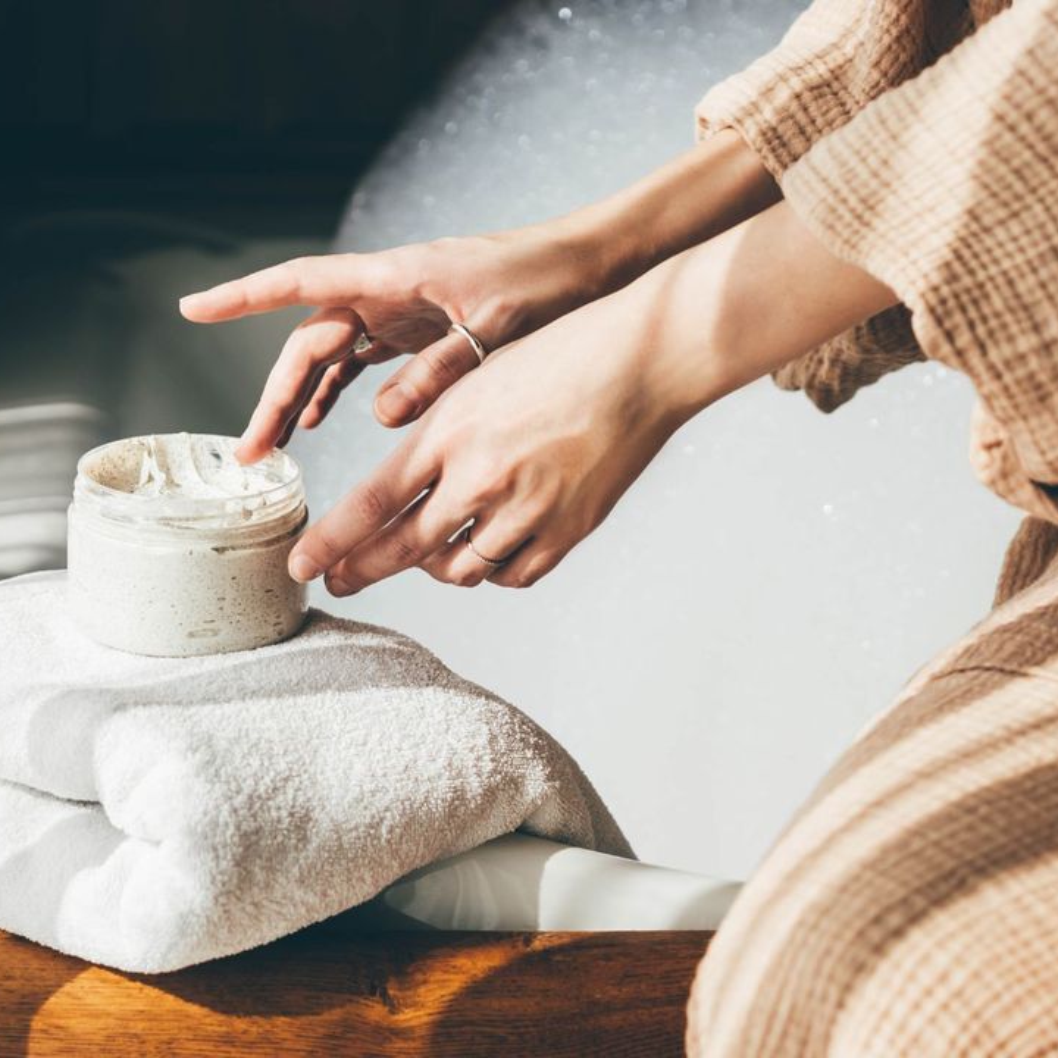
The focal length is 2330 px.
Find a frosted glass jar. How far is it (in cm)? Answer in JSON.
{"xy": [185, 547], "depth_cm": 90.4}
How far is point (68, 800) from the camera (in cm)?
88.9
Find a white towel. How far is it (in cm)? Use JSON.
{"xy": [175, 776], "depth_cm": 82.7}
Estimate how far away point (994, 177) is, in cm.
71.2
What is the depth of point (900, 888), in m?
0.69
